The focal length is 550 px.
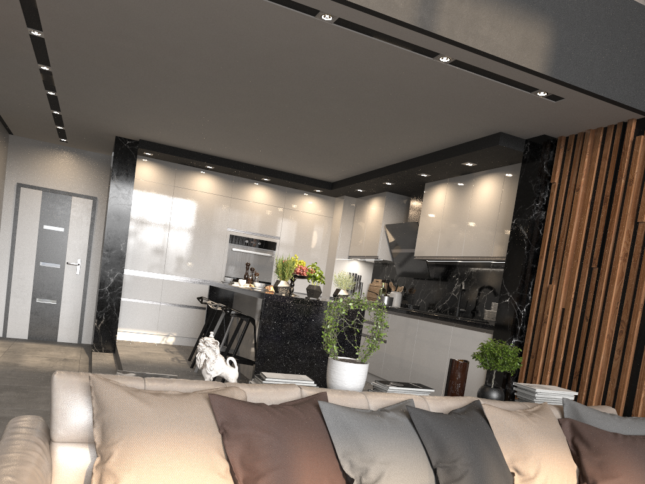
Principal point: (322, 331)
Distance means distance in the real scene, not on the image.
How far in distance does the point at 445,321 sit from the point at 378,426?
3.12 m

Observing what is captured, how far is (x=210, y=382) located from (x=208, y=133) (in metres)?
4.09

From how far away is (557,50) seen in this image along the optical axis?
318cm

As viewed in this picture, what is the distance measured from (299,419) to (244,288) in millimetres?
3083

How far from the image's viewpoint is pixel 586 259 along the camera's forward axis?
3.88 meters

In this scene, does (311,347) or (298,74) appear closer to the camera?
(298,74)

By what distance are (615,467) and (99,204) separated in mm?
7185

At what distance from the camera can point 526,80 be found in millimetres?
3288

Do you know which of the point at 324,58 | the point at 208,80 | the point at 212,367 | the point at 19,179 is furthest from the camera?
the point at 19,179

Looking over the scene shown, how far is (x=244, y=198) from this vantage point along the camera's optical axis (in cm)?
733

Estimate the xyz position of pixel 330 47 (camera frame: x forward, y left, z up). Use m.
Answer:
(3.21, -0.05, 1.66)

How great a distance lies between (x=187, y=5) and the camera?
295cm

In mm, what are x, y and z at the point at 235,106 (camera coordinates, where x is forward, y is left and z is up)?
(4587, 721, 1876)

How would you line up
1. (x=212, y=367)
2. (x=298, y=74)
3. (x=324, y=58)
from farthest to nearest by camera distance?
(x=298, y=74)
(x=324, y=58)
(x=212, y=367)

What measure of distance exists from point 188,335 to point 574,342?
193 inches

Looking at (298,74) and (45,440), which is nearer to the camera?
(45,440)

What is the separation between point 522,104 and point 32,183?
6346 mm

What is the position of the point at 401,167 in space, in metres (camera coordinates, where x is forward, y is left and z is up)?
(5.64, -0.81, 1.68)

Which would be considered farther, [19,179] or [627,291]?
[19,179]

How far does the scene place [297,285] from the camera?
778 cm

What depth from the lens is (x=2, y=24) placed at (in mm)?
3569

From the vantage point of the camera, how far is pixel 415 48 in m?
3.08

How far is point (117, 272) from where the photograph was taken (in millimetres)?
6539
